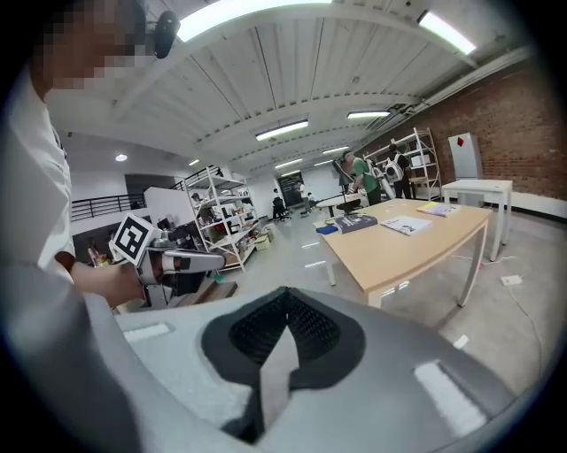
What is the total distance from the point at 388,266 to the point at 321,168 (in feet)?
19.595

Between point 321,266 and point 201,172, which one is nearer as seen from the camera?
point 321,266

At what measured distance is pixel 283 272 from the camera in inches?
77.01

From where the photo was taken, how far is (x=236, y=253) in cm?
224.1

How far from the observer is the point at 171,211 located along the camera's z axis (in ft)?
16.804

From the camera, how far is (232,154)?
3.723 metres

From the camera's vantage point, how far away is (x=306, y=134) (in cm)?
387.1

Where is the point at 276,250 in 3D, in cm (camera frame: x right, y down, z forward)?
(-19.8, 62.0, 285.2)

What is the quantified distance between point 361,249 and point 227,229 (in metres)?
2.103

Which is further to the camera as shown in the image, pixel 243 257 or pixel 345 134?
pixel 345 134

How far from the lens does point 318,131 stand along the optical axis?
376.2 cm

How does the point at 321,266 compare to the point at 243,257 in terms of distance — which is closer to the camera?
the point at 321,266

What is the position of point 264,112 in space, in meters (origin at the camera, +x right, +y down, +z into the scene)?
(-0.428, -2.175, 2.211)

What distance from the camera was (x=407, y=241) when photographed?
0.463 meters

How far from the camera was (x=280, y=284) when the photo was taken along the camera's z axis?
5.471 ft

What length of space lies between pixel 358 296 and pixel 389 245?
88.5 cm

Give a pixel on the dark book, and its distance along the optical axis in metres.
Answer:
(358, 221), 0.801 metres

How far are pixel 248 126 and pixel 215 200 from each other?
1.637 metres
